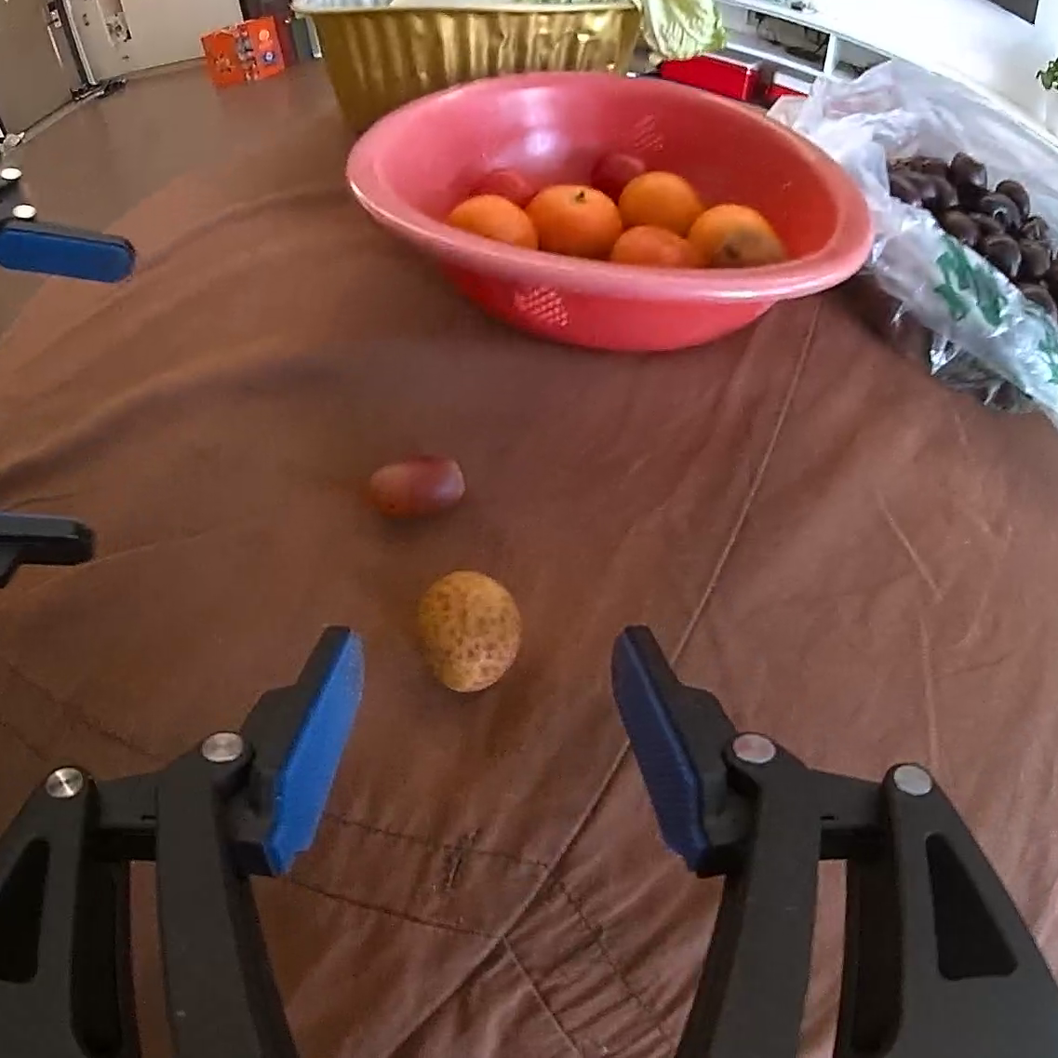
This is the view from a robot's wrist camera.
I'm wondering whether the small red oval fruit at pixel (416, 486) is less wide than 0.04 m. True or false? True.
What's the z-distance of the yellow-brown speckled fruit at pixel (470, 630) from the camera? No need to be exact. About 0.12 m.
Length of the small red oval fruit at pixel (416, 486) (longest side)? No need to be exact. About 0.03 m.
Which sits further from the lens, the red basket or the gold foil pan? The gold foil pan.
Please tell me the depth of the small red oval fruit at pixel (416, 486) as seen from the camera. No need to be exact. About 0.15 m.
